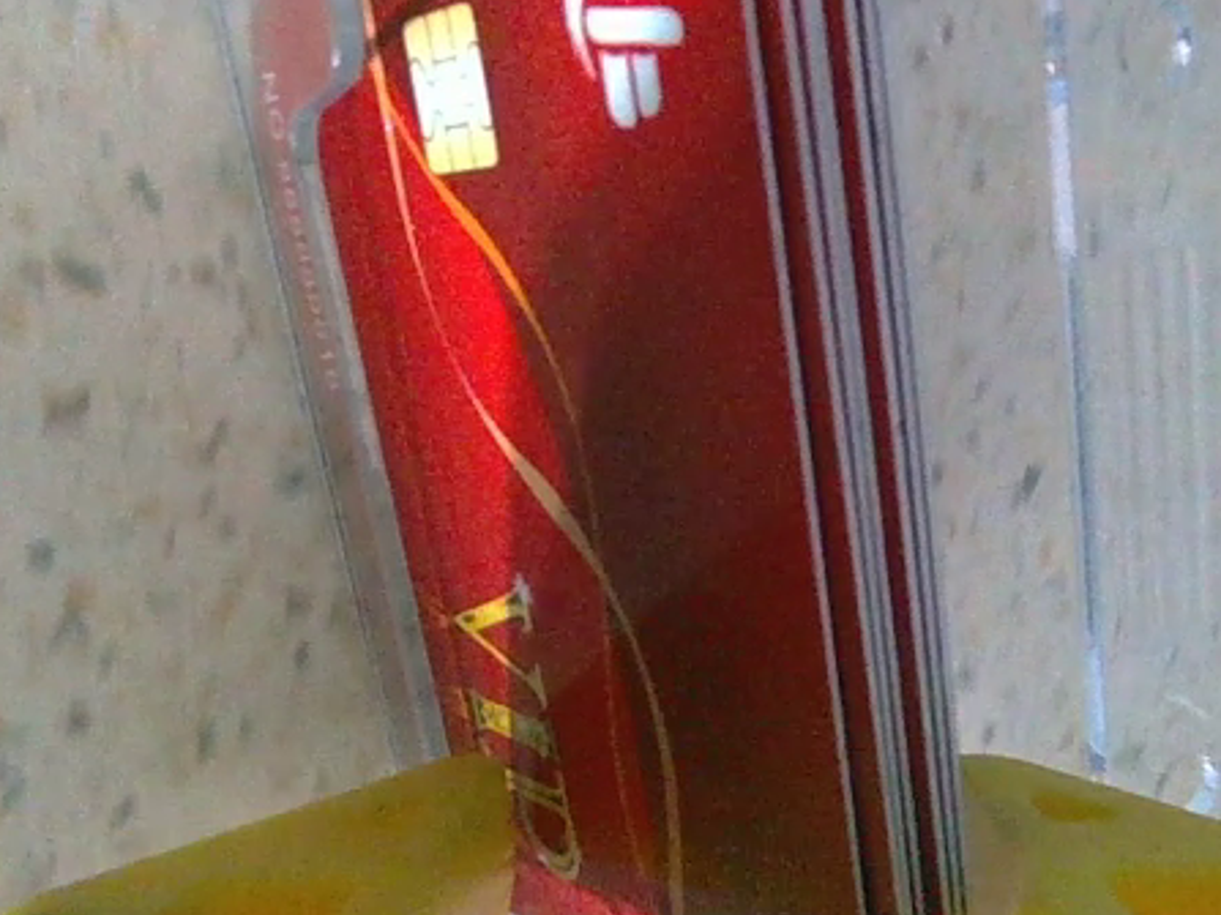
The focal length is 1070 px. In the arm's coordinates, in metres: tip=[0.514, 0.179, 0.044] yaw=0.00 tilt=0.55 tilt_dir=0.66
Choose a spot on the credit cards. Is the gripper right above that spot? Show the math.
Credit cards: pixel (621, 482)
Going straight down, the gripper lands at: (721, 806)
Gap right in the image: about -0.012 m
Gap up in the image: about 0.031 m
Image right, in the arm's axes = (cos(yaw), sin(yaw)) = (cos(0.00), sin(0.00)) = (1.000, 0.000)
Image up, in the arm's axes = (-sin(yaw), cos(yaw)) = (0.000, 1.000)
Move = gap right * image right + gap up * image up = -0.012 * (1.000, 0.000) + 0.031 * (0.000, 1.000) = (-0.012, 0.031) m
Goal = tip + move = (0.514, 0.179) + (-0.012, 0.031) = (0.502, 0.210) m
Distance to move = sqrt((-0.012)^2 + 0.031^2) = 0.033 m
Lined up (within 0.02 m)? 0.033 >= 0.02, so no
